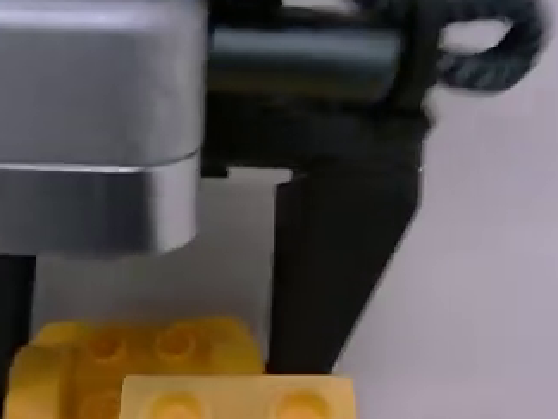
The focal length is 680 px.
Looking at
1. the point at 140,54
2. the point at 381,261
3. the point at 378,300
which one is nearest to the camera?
the point at 140,54

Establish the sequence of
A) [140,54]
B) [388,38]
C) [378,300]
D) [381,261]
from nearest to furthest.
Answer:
[140,54]
[388,38]
[381,261]
[378,300]

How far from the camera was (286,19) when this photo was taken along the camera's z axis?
10.8cm

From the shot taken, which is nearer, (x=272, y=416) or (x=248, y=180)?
(x=272, y=416)

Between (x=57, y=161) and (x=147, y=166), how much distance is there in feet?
0.038

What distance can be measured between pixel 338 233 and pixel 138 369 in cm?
5.6

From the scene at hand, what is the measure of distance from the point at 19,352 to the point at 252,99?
3.15 inches

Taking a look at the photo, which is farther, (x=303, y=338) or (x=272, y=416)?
(x=303, y=338)

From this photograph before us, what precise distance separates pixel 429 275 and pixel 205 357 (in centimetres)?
8.5

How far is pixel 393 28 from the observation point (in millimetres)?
112

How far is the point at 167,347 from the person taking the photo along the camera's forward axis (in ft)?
0.496

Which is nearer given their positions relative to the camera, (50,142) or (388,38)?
(50,142)

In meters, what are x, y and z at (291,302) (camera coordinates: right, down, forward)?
(0.002, 0.018, 0.133)

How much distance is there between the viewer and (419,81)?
0.115m

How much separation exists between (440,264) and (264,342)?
61 mm

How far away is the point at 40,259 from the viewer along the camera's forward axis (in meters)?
0.193

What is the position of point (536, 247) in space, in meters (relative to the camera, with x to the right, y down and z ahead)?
(0.081, 0.012, 0.218)

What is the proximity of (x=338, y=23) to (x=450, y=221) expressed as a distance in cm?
12.3

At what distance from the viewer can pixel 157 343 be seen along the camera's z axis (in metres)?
0.150

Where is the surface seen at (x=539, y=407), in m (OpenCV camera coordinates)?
(0.071, 0.054, 0.186)

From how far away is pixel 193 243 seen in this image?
202 millimetres

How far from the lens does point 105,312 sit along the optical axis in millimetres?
185

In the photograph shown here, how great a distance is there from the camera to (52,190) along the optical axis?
88mm
